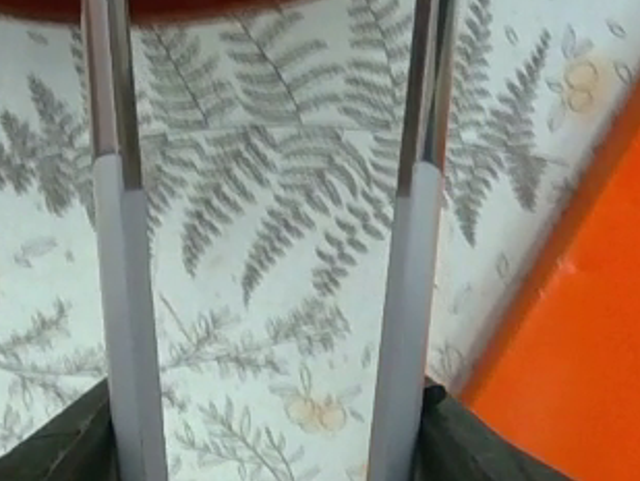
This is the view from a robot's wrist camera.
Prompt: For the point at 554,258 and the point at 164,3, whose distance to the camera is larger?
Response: The point at 554,258

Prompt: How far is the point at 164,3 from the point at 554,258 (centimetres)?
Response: 12.8 cm

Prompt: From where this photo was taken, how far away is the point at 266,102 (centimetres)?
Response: 24.0 cm

